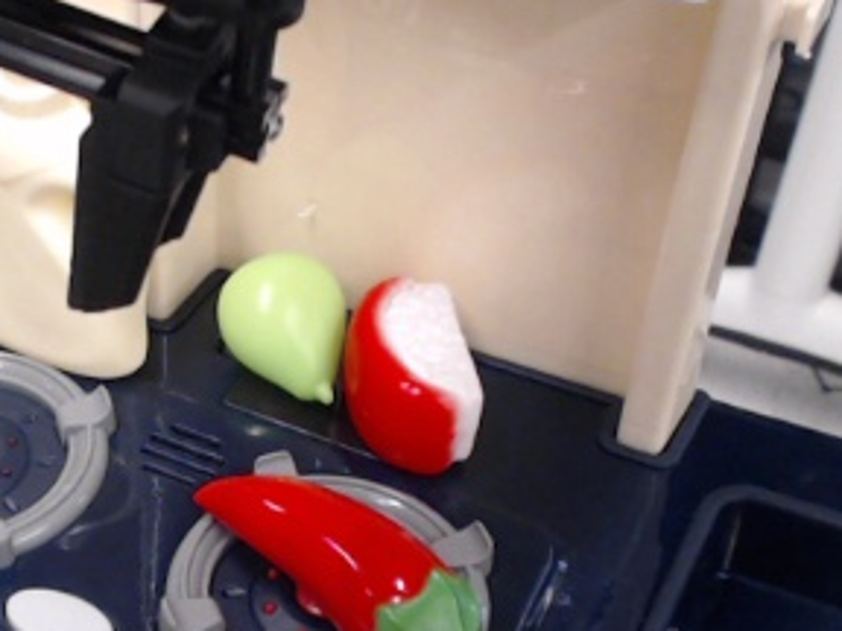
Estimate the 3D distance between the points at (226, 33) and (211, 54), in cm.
0.5
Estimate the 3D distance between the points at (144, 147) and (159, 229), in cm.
1.9
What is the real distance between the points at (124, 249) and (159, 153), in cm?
2.5
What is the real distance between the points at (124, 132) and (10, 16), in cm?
2.9
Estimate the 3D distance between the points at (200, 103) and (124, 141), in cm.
1.3
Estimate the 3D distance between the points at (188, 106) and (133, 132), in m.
0.01
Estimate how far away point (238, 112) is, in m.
0.28
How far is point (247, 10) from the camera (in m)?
0.26
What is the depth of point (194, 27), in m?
0.28
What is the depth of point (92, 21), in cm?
28.7
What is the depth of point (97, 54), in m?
0.28
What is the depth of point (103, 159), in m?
0.28
